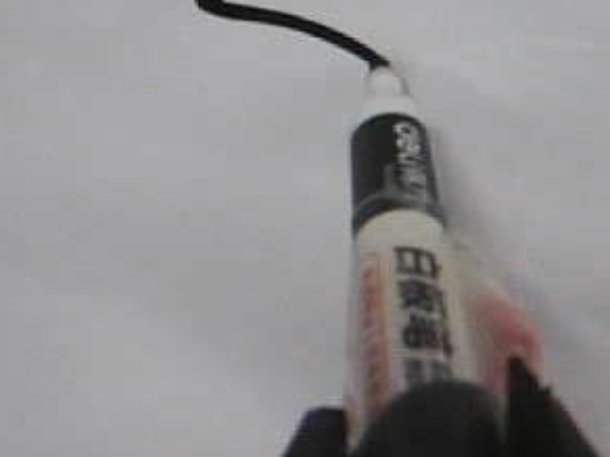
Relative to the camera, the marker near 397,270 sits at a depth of 143 mm.
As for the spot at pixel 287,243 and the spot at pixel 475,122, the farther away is the spot at pixel 287,243.
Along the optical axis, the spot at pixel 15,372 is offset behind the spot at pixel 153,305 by 50 mm.
